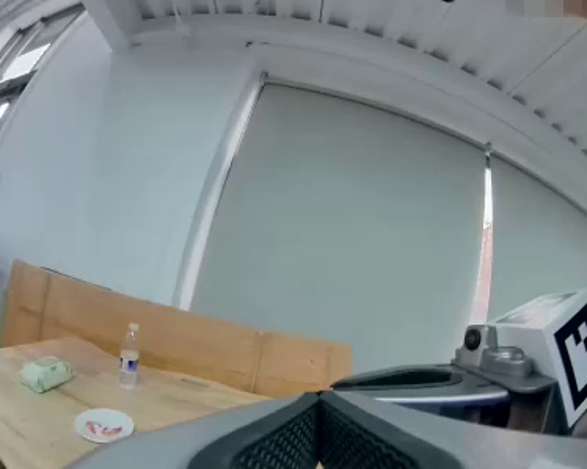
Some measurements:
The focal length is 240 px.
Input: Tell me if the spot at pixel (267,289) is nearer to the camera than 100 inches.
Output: yep
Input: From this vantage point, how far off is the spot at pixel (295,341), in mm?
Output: 990 millimetres
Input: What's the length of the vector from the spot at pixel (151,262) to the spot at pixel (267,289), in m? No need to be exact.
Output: 0.61 metres
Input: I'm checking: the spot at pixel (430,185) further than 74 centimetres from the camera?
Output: yep
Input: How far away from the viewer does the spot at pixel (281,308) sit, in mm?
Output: 1235 millimetres
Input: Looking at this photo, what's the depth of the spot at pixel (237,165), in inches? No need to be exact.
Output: 58 inches
